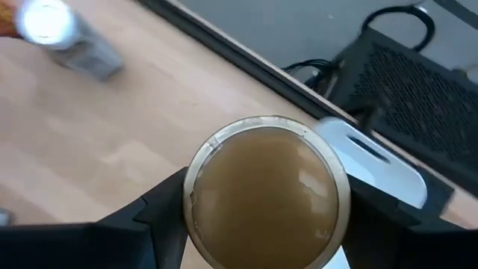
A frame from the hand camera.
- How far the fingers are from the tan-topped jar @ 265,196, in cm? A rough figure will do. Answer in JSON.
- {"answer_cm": 3}
